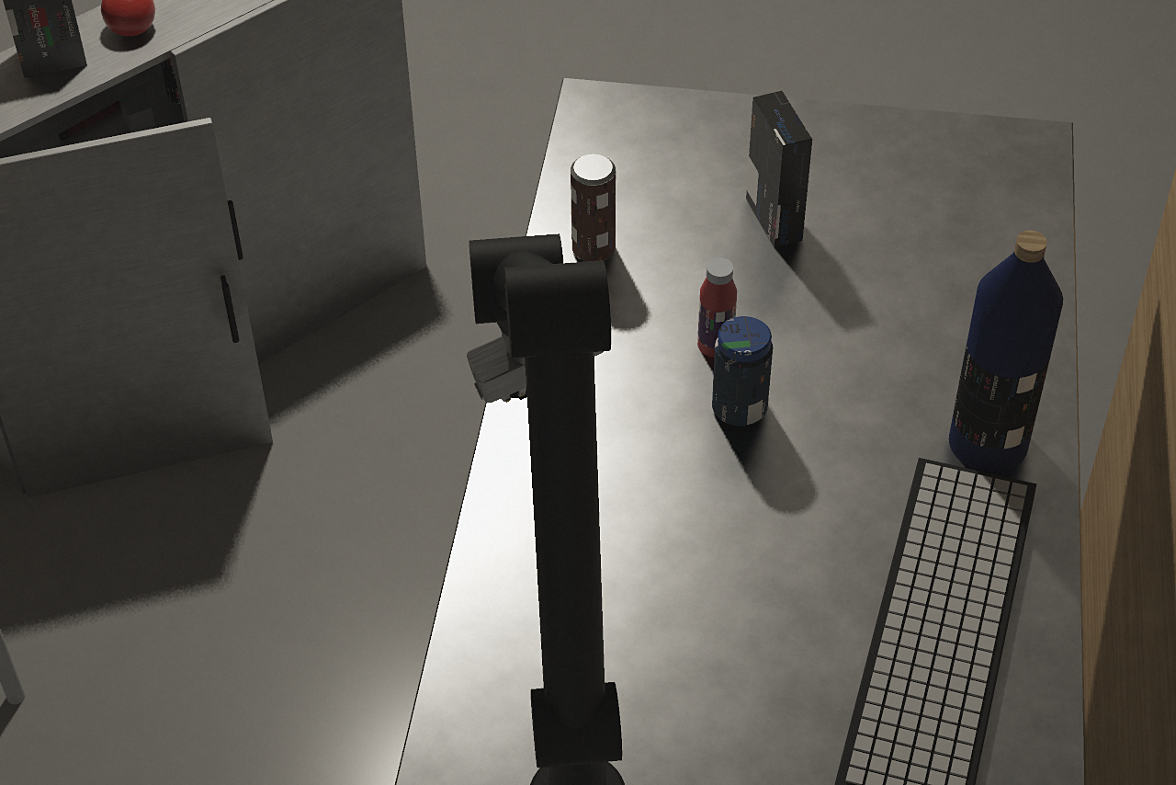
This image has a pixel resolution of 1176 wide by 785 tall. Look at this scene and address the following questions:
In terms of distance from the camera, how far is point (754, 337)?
2.212 meters

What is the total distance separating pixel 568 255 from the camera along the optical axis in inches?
97.36

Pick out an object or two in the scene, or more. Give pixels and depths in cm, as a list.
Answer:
- can [593,208]: 239.2 cm
- box [778,168]: 238.9 cm

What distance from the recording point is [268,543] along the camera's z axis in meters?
3.366

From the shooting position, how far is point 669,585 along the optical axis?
84.33 inches

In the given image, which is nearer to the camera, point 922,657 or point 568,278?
point 568,278

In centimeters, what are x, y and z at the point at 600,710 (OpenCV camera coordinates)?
(1.1, 28.3, 181.9)

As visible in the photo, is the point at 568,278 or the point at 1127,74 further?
the point at 1127,74

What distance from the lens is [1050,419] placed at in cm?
229.2

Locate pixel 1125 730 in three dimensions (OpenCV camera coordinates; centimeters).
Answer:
(69.0, 43.3, 261.4)

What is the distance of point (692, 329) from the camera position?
2389 mm

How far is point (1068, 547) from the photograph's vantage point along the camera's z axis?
7.126 ft

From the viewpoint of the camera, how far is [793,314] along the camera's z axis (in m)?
2.403

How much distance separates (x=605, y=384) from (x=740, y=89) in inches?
75.42

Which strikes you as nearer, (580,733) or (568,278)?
(568,278)

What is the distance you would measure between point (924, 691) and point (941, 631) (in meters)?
0.079

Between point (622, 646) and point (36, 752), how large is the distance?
136.9cm

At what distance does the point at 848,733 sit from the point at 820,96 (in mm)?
2314
